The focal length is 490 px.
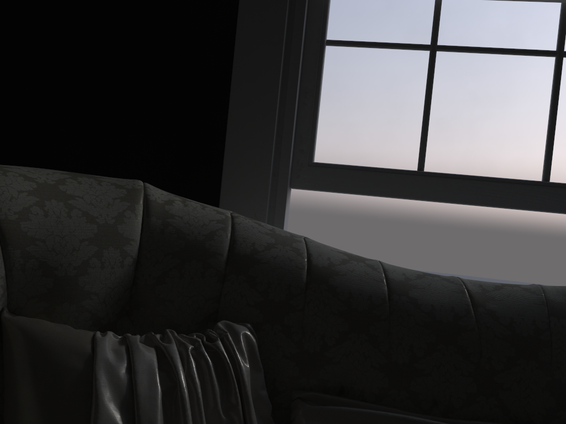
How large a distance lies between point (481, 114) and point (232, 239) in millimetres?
1065

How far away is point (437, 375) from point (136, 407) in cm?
66

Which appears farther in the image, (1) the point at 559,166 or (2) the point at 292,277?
(1) the point at 559,166

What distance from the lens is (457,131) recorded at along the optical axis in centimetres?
176

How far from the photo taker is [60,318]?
1.01 meters

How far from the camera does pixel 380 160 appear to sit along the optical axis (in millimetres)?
1800

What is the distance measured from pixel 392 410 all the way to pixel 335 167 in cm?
94

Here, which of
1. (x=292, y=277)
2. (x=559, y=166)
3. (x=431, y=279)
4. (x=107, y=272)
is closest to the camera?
(x=107, y=272)

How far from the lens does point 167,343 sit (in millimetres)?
988

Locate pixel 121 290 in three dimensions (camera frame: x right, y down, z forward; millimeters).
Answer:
(-366, 156, 1114)

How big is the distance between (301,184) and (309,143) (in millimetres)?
151

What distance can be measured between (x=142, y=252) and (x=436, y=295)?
73 cm

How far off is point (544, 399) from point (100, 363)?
3.08 ft

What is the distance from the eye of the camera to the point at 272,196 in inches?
70.7

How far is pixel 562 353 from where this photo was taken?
3.65ft

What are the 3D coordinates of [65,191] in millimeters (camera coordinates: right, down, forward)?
(-488, -69, 1100)

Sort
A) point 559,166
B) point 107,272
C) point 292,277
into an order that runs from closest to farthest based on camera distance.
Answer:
point 107,272
point 292,277
point 559,166

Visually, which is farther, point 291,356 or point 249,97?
point 249,97

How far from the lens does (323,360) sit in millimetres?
1139

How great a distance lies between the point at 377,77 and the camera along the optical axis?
1.80 m

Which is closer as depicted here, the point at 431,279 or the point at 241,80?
the point at 431,279

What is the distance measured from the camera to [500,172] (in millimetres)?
1739

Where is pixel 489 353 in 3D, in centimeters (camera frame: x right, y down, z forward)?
(48, 30, 113)
